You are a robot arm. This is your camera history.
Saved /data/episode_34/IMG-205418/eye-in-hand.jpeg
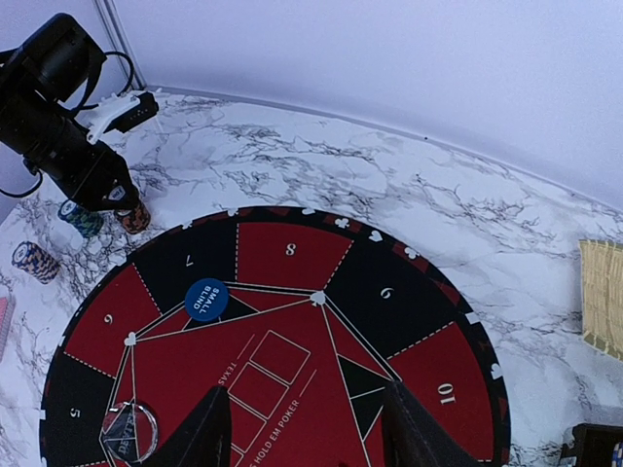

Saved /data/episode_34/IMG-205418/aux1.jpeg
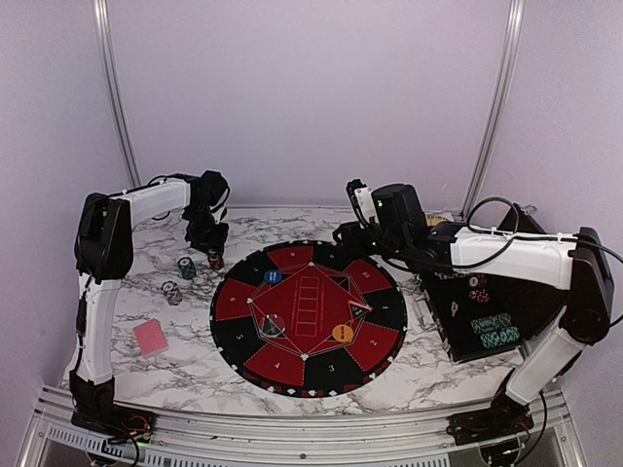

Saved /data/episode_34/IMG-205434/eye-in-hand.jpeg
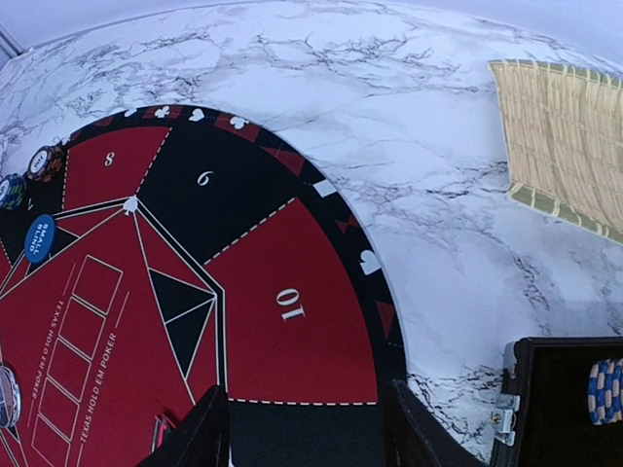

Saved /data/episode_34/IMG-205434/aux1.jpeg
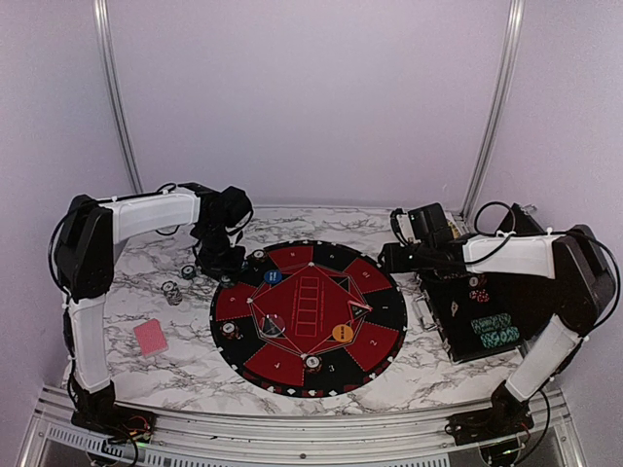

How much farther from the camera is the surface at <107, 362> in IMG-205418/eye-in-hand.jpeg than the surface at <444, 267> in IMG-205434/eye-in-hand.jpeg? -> 0.104 m
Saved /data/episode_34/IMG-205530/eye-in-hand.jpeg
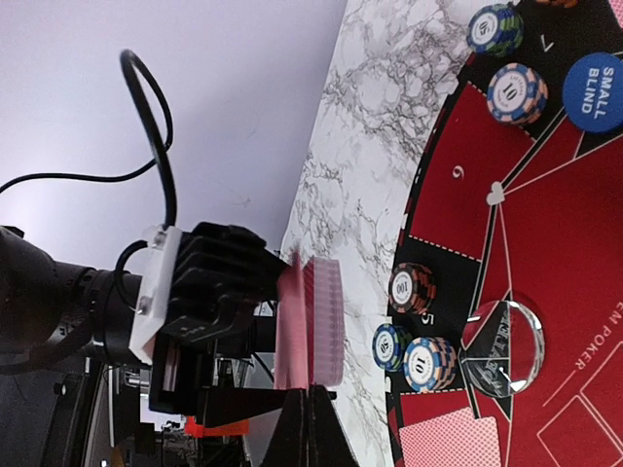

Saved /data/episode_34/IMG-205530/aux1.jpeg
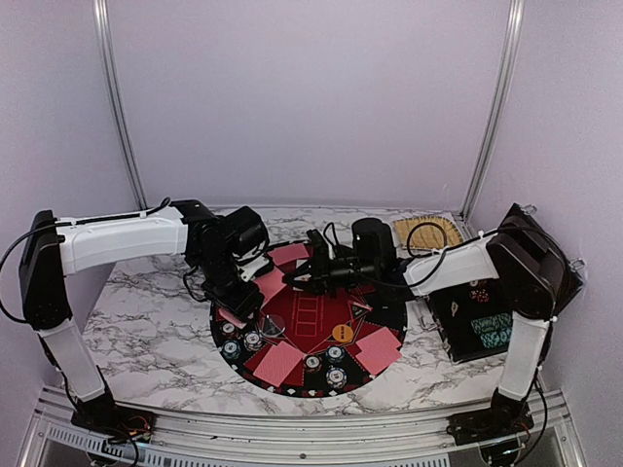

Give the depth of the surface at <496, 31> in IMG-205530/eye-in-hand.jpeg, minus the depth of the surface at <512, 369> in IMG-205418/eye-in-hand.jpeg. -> -0.083 m
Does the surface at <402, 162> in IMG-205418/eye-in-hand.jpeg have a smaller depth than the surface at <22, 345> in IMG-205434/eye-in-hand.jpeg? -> No
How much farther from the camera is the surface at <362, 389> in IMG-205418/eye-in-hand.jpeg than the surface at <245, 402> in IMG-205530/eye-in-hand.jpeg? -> 0.118 m
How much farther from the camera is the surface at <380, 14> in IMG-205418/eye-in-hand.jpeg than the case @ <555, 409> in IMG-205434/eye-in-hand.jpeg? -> 0.233 m
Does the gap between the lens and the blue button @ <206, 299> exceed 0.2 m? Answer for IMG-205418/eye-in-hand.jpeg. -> Yes
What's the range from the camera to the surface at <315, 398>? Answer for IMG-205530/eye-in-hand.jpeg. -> 0.083 m
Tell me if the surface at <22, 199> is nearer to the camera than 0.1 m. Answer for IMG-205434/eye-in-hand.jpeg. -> No
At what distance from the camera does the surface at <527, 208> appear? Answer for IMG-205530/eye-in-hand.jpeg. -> 0.173 m
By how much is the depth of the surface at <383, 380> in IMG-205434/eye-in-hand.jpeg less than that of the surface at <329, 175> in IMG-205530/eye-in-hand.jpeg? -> 0.315 m
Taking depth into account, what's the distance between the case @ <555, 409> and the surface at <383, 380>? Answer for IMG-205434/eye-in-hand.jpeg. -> 0.099 m
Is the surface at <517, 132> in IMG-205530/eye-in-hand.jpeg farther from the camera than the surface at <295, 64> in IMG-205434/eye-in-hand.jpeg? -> No
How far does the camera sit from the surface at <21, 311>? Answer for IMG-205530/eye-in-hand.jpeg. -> 0.105 m
